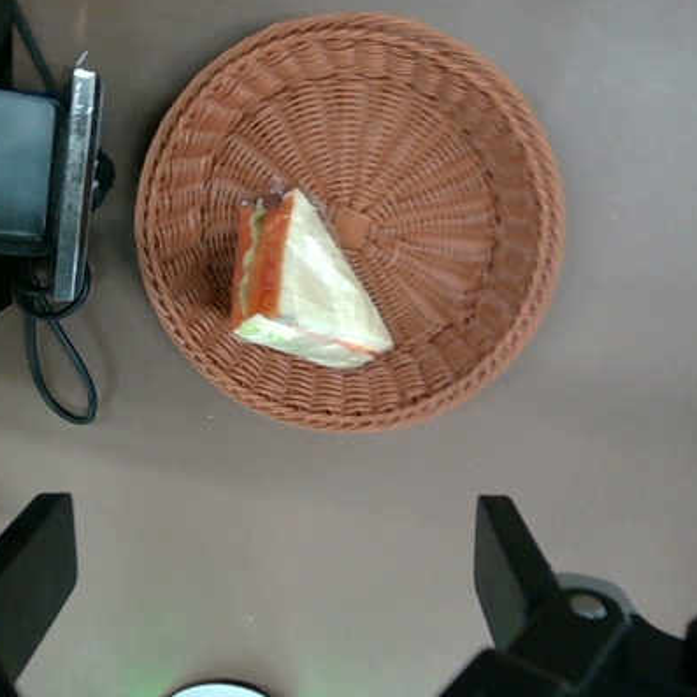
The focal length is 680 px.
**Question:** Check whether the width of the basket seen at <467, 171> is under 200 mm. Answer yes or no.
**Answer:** No

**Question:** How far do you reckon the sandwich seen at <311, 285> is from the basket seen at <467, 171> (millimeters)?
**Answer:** Looks like 146 mm.

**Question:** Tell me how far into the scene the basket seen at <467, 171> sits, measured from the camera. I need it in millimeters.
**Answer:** It's about 488 mm away.

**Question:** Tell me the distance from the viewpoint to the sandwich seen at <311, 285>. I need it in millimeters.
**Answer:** I'd estimate 438 mm.

